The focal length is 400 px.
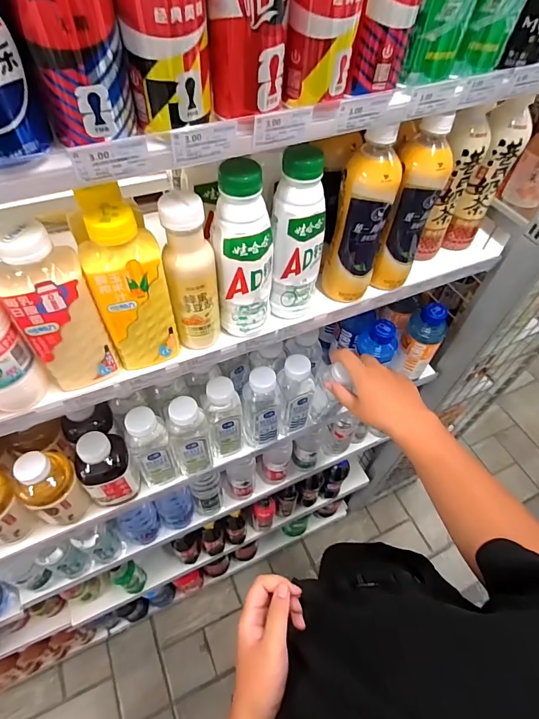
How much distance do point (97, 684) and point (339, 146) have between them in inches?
66.30

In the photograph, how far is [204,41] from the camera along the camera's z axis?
10.33 inches

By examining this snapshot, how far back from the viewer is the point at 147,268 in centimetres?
36.2

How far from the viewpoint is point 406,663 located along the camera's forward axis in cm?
35.9

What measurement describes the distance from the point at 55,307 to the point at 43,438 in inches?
12.67

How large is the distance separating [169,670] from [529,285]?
5.083ft

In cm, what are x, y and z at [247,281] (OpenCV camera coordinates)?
(-2.3, -8.3, 42.2)

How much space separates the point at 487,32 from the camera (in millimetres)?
360

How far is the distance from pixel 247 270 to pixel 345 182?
0.142 m

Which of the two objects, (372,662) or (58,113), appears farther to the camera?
(372,662)

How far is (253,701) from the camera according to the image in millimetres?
406

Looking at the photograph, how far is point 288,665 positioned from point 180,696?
3.993 feet

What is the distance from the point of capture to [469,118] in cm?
45.5

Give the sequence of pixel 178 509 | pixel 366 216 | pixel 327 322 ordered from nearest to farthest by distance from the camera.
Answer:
1. pixel 366 216
2. pixel 327 322
3. pixel 178 509

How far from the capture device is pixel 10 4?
0.706 feet

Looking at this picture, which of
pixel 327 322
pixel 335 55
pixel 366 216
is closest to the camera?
pixel 335 55

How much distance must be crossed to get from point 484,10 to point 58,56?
13.56 inches

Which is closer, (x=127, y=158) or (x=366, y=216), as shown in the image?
(x=127, y=158)

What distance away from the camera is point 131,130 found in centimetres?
28.3

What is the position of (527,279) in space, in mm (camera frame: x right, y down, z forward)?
(414, -128, 640)

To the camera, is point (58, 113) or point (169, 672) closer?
point (58, 113)

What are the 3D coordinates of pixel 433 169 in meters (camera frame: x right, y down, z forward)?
(0.175, -0.203, 0.426)

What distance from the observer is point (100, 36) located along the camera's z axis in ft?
0.781
